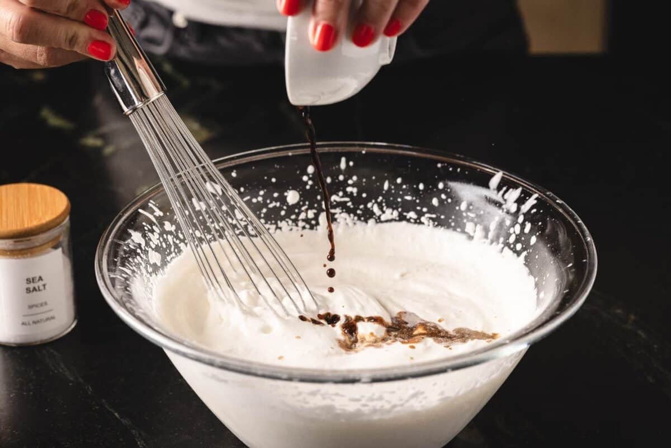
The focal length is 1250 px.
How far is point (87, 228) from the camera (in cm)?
83.3
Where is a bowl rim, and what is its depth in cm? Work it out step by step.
Location: (367, 373)
Edge pixels: (98, 285), (595, 272)
Span in the image = √((595 - 98)² + (285 - 272)²) = 497 px
True span ≈ 22.3 cm
Distance from the camera = focal length · true span / span in the image = 1250 · 22.3 / 497 = 56.1 cm
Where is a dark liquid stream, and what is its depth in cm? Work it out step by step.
Location: (319, 176)
Edge pixels: (305, 106), (334, 259)
Span in the image = √((334 - 305)² + (259 - 106)²) = 156 px
True span ≈ 8.1 cm
Distance from the camera = focal length · true span / span in the image = 1250 · 8.1 / 156 = 64.9 cm
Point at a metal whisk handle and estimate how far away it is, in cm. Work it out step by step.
Location: (131, 70)
Edge pixels: (114, 12), (141, 106)
Span in the image = √((141 - 114)² + (106 - 12)²) = 98 px
True span ≈ 4.9 cm
Distance from the camera = focal length · true span / span in the image = 1250 · 4.9 / 98 = 62.5 cm
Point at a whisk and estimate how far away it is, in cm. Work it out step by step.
Location: (202, 191)
Edge pixels: (108, 27), (285, 315)
Span in the image = √((285 - 108)² + (315 - 27)²) = 338 px
True span ≈ 17.9 cm
Distance from the camera = focal length · true span / span in the image = 1250 · 17.9 / 338 = 66.2 cm
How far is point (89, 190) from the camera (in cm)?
88.0
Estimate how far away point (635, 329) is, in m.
0.727
